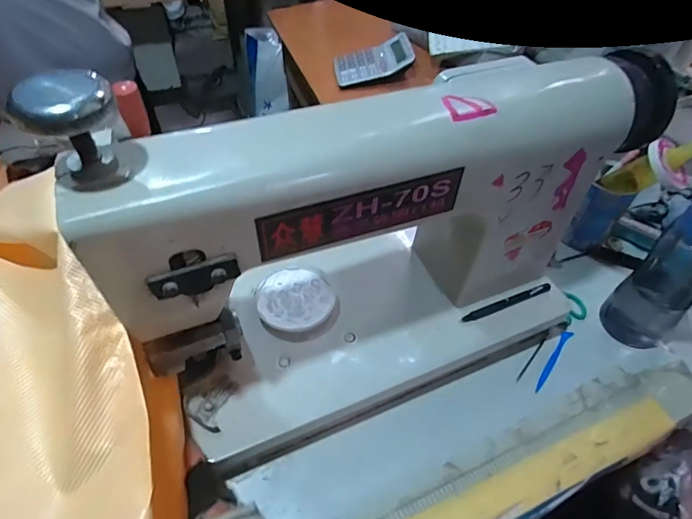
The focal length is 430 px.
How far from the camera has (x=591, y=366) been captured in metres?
0.525

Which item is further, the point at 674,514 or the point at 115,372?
the point at 674,514

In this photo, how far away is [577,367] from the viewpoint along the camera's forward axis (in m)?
0.526

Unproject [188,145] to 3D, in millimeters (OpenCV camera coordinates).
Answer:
(-109, -78, 295)

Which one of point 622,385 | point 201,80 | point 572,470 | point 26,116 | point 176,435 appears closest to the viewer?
point 26,116

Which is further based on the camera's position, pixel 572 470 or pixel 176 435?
pixel 572 470

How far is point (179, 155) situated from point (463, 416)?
0.390 m

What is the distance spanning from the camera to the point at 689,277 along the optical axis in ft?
1.551

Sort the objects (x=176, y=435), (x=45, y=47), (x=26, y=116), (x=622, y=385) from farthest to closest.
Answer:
(x=45, y=47) > (x=622, y=385) > (x=176, y=435) > (x=26, y=116)

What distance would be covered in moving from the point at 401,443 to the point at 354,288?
177 mm

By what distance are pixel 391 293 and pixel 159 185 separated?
310mm

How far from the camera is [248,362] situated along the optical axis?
17.52 inches

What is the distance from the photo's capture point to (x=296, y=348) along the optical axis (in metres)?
0.461

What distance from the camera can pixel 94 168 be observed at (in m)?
0.262

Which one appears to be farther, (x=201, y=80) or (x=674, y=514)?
(x=201, y=80)

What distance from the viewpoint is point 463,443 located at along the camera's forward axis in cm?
45.6

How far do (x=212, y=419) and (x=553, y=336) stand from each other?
41.4cm

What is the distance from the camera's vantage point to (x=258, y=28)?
156.1 centimetres

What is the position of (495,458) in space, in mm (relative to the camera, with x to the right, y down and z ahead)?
(155, 206, 444)

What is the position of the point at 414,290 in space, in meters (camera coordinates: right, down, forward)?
(0.082, 0.038, 0.518)

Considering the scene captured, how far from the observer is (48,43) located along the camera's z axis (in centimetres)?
106.6

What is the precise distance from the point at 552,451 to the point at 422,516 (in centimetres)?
15.4

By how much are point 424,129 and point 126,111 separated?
21.8 cm
